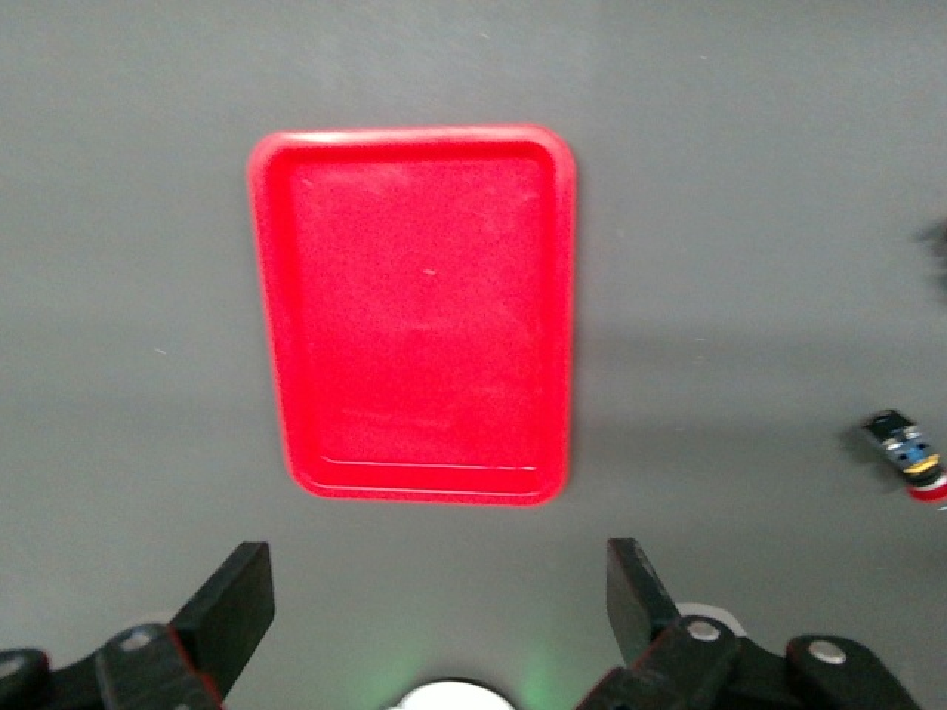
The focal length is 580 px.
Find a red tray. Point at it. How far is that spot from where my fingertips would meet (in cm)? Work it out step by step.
Where the fingertips would meet: pixel (442, 578), depth ≈ 16.4 cm
Red tray: pixel (416, 244), depth ≈ 49.7 cm
Forward = object depth − fingertip depth = 49.7 − 16.4 = 33.3 cm
Right of the fingertips ≈ -4.3 cm
Down from the fingertips ≈ -16.3 cm
Distance = √(forward² + right² + down²) = √(33.3² + (-4.3)² + (-16.3)²) = 37.3 cm
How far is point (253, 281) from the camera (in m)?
0.526
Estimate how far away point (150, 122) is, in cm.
49.2
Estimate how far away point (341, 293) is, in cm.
51.9
